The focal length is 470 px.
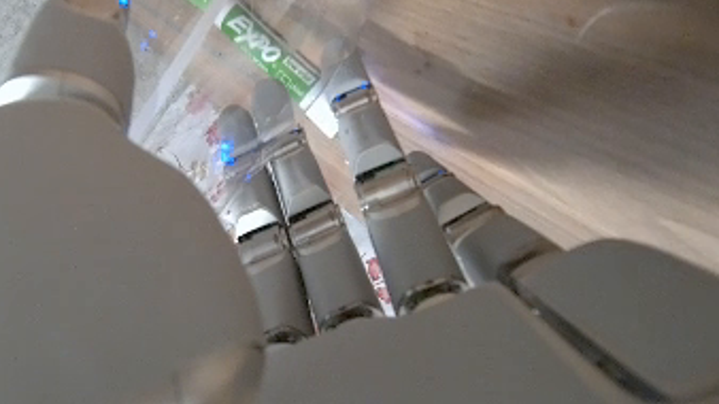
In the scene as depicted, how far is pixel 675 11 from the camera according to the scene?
0.307 ft

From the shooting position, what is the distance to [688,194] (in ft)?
0.430

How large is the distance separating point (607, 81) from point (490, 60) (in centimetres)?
3.1

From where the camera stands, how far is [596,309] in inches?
2.95

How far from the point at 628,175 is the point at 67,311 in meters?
0.137

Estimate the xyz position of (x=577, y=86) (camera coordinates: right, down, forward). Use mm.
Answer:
(49, -25, 126)

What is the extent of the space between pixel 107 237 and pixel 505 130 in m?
0.139

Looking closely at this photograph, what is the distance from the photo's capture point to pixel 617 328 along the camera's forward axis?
7.2 cm

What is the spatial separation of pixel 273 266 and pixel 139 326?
68 millimetres

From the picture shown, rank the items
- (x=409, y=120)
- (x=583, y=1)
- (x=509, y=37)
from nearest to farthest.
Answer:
(x=583, y=1) < (x=509, y=37) < (x=409, y=120)

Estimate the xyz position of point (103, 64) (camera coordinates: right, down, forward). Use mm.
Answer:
(-48, -24, 80)

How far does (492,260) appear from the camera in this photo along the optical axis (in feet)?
0.343

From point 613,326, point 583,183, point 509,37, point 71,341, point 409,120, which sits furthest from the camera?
point 409,120

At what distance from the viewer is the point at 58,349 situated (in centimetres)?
4.2

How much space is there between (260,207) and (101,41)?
5.7 cm

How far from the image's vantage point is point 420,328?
68mm

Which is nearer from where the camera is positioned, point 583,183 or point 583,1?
point 583,1

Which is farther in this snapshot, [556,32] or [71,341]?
[556,32]

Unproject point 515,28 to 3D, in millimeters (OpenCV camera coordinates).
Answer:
(34, -37, 122)

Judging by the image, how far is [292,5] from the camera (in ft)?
0.439

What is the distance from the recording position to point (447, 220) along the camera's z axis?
117mm

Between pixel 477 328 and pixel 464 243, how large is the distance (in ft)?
0.144

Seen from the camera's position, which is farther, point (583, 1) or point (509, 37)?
point (509, 37)
